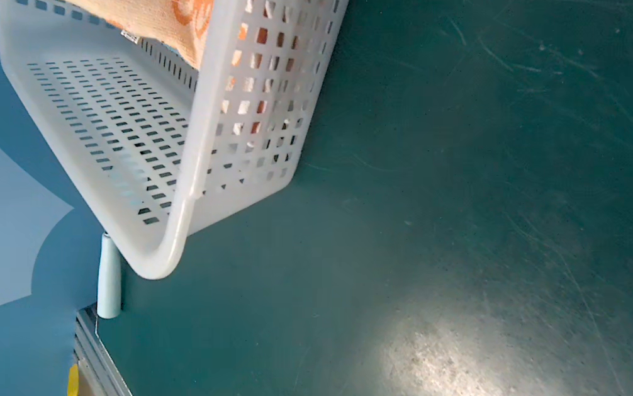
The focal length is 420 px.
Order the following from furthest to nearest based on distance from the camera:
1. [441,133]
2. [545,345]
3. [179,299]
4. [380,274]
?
[179,299], [380,274], [441,133], [545,345]

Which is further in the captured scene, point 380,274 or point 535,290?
point 380,274

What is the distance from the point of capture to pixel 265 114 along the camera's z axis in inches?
8.48

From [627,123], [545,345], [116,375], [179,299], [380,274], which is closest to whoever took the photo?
[627,123]

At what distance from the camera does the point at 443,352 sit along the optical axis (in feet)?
0.71

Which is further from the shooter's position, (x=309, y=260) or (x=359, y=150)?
(x=309, y=260)

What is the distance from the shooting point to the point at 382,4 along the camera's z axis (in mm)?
238

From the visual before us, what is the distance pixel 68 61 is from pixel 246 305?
0.835ft

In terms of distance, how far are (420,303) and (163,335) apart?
0.32 metres

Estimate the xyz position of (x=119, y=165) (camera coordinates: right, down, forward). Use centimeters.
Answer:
(-12.4, -1.8, 27.7)

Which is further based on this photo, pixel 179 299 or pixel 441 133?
pixel 179 299

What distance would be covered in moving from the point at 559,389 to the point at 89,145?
30.2 cm

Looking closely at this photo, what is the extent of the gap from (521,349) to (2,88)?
0.54m

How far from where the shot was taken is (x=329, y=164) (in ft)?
0.88

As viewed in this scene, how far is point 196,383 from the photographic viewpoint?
404 millimetres

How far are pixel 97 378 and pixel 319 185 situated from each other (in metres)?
0.51

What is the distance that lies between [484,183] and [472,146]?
0.058ft

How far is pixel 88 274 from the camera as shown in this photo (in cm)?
63.2

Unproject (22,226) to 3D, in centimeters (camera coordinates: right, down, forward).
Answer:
(-36.5, 3.5, 54.4)

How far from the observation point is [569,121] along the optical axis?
0.17 meters

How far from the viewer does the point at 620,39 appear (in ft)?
0.53

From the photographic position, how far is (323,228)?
0.28m

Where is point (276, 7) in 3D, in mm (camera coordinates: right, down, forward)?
(-16, -74, 186)
